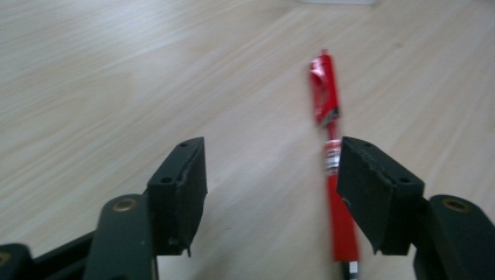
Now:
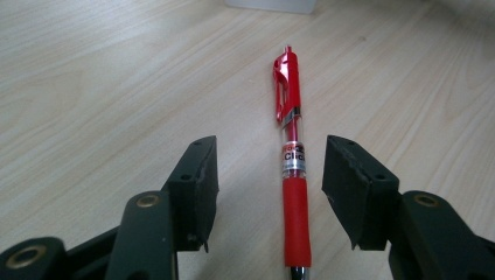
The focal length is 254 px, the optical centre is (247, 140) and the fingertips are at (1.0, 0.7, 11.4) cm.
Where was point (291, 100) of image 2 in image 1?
[329, 102]
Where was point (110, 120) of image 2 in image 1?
[158, 119]
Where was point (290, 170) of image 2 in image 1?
[332, 168]
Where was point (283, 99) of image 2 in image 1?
[321, 101]
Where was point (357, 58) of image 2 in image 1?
[396, 64]
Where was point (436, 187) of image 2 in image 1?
[482, 195]
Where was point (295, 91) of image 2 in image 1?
[332, 93]
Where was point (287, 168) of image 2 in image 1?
[329, 166]
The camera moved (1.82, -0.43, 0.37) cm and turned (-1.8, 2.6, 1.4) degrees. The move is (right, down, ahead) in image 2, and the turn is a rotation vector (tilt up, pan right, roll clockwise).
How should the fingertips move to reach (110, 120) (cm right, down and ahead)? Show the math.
Same point in image 1: (158, 119)
Lens distortion: small
With the camera's turn undone = (158, 119) rotated by (1.8, -2.6, -1.4) degrees = (144, 113)
Parallax in x = 144 − 110 = 34 px
Pixels from centre = 144 − 247 = -103 px
Depth = (focal length × move right − pixels from centre × move ahead) / parallax = (254 × 1.82 − (-103) × 0.37) / 34 = (462.28 − (-38.11)) / 34 = 500.39 / 34 = 14.7 cm
Right of the camera = (x − centre x) × depth / focal length = (110 − 247) × 14.7 / 254 = -7.9 cm
Down from the camera = (y − centre y) × depth / focal length = (120 − 140) × 14.7 / 254 = -1.2 cm
From the fingertips = (right, down, depth) − fingertips = (-7.9, -1.2, 14.7) − (1.0, 0.7, 11.4) = (-8.9, -1.9, 3.3) cm
Is that point where the fingertips would close? no
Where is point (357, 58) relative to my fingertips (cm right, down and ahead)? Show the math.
Same point in image 1: (396, 64)
Lens distortion: small
With the camera's turn undone = (396, 64) rotated by (1.8, -2.6, -1.4) degrees = (380, 54)
Parallax in x = 380 − 357 = 23 px
Pixels from centre = 380 − 247 = 133 px
Depth = (focal length × move right − pixels from centre × move ahead) / parallax = (254 × 1.82 − 133 × 0.37) / 23 = (462.28 − 49.21) / 23 = 413.07 / 23 = 18.0 cm
Right of the camera = (x − centre x) × depth / focal length = (357 − 247) × 18.0 / 254 = 7.8 cm
Down from the camera = (y − centre y) × depth / focal length = (58 − 140) × 18.0 / 254 = -5.8 cm
From the fingertips = (right, down, depth) − fingertips = (7.8, -5.8, 18.0) − (1.0, 0.7, 11.4) = (6.8, -6.5, 6.6) cm
Is that point where the fingertips would close? no
